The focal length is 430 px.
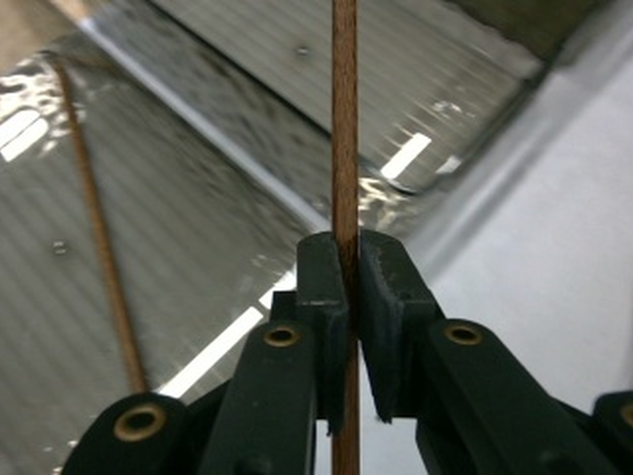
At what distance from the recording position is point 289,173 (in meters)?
0.24

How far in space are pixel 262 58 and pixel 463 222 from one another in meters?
0.16

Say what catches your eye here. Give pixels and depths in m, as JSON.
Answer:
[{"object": "chopstick", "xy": [345, 129], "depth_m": 0.091}]

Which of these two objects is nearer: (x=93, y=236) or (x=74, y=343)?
(x=74, y=343)

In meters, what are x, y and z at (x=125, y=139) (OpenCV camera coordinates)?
(-0.112, -0.057, 0.249)

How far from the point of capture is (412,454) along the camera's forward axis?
0.19m

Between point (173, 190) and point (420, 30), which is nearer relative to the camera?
point (173, 190)

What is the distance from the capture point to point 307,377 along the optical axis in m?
0.06

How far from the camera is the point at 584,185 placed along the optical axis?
0.24m

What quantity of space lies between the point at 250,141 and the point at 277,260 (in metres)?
0.07

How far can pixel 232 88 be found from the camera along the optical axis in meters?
0.26

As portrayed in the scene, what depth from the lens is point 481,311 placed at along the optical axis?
0.21m

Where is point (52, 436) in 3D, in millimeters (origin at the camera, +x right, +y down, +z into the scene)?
(-120, 90, 191)

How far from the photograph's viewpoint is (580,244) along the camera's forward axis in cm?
22.4

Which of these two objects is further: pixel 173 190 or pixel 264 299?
pixel 173 190

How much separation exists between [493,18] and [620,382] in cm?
22.7

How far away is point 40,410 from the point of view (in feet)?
0.64

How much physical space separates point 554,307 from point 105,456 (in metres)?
0.22
